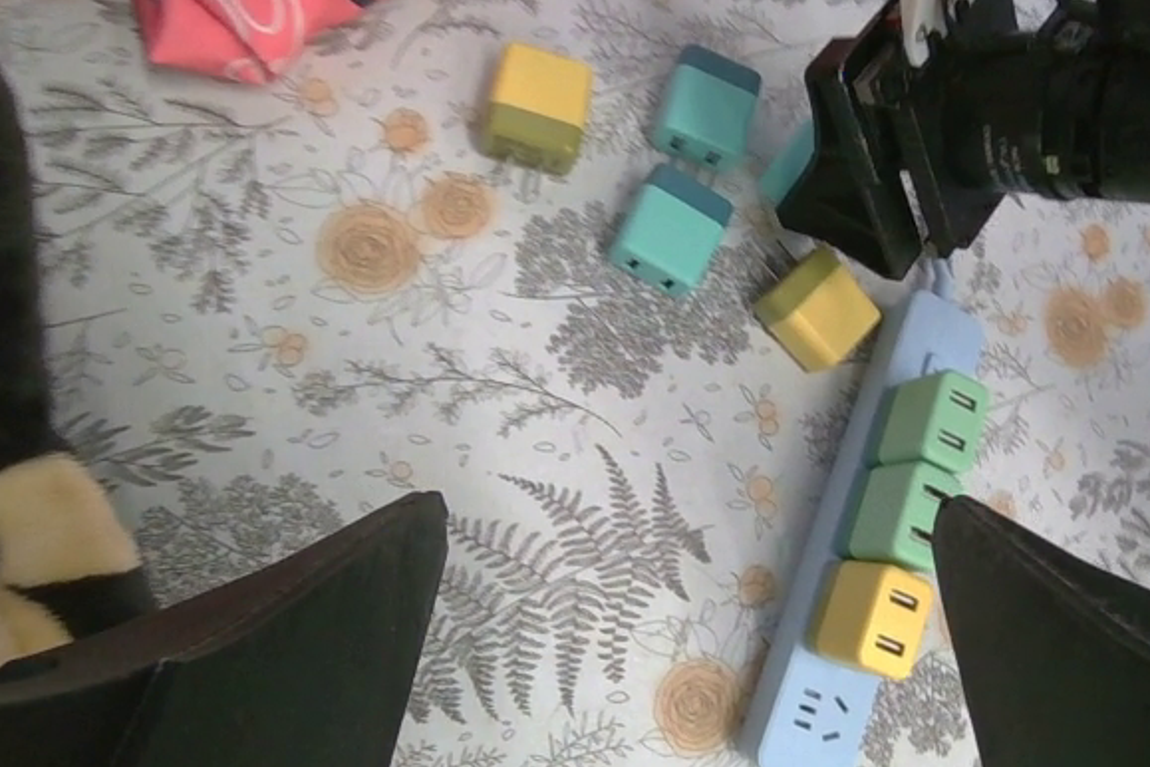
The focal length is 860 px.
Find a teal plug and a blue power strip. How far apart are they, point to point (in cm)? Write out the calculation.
Teal plug: at (672, 229), depth ≈ 37.1 cm
Blue power strip: at (813, 702), depth ≈ 35.6 cm
Offset across the image ≈ 20.9 cm
Depth offset = 37.1 − 35.6 = 1.5 cm
Distance = √(offset across the image² + depth offset²) = √(20.9² + 1.5²) = 21.0 cm
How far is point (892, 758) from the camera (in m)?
0.394
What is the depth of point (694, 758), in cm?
36.3
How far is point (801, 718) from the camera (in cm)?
35.3
